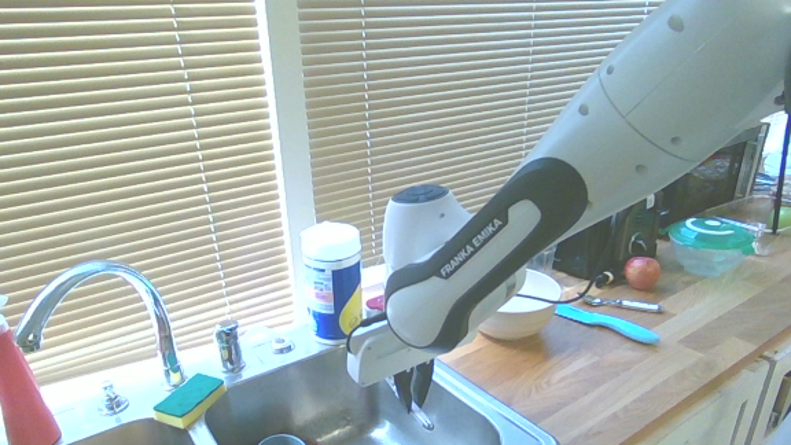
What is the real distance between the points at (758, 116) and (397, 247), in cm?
35.9
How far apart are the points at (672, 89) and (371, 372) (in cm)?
46.9
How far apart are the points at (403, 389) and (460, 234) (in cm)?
36.4
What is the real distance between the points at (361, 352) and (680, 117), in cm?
43.4
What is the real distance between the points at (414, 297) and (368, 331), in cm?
17.5
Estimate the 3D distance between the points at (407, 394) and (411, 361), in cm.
6.9
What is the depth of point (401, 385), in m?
0.784
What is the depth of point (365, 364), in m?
0.699
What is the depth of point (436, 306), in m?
0.523
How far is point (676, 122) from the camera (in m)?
0.386
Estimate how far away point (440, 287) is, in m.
0.516
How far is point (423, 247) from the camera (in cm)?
63.0
